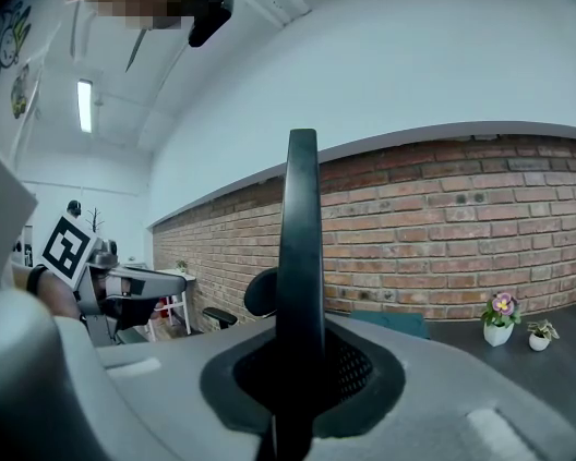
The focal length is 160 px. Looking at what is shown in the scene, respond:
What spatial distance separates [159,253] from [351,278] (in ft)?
9.963

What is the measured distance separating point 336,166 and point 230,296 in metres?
1.085

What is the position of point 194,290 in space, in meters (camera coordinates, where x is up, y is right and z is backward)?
(-0.597, -0.952, -1.539)

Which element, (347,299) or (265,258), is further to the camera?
(265,258)

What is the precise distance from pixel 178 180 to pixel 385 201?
74.03 inches

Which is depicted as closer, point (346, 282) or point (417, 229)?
point (417, 229)

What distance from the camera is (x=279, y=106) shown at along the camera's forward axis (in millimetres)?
737

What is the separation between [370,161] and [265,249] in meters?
0.683

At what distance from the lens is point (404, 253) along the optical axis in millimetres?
512

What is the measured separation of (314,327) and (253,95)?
1.237m

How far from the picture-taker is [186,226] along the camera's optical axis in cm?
167.9

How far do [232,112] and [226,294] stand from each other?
130.2 cm

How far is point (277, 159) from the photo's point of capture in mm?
721

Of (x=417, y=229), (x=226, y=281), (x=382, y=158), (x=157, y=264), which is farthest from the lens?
(x=157, y=264)

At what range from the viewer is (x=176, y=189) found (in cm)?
160.2

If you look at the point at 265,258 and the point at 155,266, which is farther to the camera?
the point at 155,266

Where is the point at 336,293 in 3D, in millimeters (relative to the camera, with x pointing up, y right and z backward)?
(-273, 204, -664)

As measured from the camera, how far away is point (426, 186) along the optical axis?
0.470 m

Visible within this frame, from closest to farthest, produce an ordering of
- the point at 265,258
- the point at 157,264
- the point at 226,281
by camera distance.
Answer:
the point at 265,258 < the point at 226,281 < the point at 157,264

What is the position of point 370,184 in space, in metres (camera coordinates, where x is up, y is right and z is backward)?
(0.185, 0.324, -0.598)

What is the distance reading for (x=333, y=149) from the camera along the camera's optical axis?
57.7cm

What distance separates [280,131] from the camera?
71.9 centimetres

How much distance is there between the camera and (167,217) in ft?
6.281
